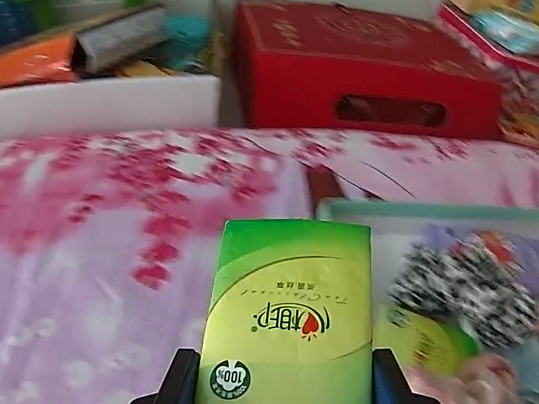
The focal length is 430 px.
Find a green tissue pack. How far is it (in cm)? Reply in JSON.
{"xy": [288, 321], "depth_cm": 11.8}
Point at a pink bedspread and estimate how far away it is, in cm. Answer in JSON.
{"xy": [0, 300], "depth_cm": 23.0}
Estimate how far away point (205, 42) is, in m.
0.532
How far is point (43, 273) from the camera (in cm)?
25.0
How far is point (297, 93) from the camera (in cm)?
44.8
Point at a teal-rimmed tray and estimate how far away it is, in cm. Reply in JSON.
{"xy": [464, 210], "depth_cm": 30.2}
